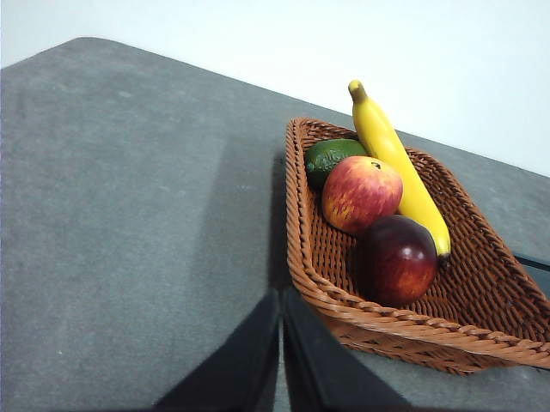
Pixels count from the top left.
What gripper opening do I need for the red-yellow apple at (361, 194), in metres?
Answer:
0.069
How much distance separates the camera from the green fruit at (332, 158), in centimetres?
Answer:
39.4
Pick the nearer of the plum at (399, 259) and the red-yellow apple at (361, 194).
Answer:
plum
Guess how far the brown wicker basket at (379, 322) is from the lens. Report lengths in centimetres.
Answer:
21.3
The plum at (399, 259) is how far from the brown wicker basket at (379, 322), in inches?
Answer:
2.8
